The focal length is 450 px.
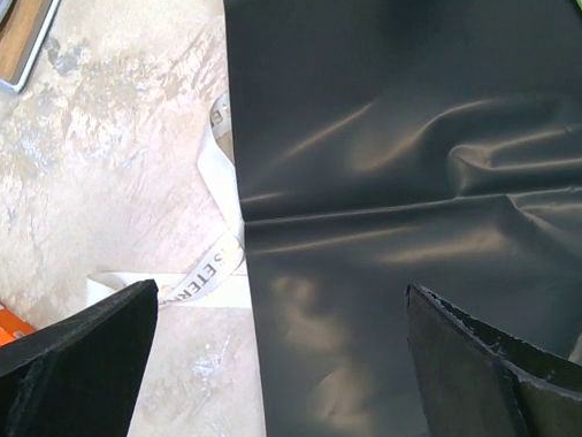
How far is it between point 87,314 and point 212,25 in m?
0.28

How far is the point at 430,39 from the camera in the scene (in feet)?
1.02

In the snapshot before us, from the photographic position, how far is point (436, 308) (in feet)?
0.38

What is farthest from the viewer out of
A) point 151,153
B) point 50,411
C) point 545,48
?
point 151,153

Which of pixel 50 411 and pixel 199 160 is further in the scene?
pixel 199 160

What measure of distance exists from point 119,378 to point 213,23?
0.952ft

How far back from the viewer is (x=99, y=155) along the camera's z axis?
1.171ft

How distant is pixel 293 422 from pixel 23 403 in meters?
0.29

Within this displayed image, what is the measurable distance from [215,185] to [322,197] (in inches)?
3.21

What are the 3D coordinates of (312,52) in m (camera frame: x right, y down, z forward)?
(0.016, -0.121, 0.325)

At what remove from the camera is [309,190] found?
327mm

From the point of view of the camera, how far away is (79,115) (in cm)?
35.8

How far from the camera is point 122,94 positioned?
35.2 cm

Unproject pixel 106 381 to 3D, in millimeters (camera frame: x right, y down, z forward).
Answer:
(-45, 39, 109)

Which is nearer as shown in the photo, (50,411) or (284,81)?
(50,411)

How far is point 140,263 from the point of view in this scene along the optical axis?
1.165ft

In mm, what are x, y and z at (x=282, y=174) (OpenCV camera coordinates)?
(-6, -32, 329)

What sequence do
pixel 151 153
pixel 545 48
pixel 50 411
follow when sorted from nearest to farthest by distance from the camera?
pixel 50 411, pixel 545 48, pixel 151 153

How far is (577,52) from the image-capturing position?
0.30 metres

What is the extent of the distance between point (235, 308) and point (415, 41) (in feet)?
0.77

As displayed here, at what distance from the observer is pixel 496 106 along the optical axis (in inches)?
12.05
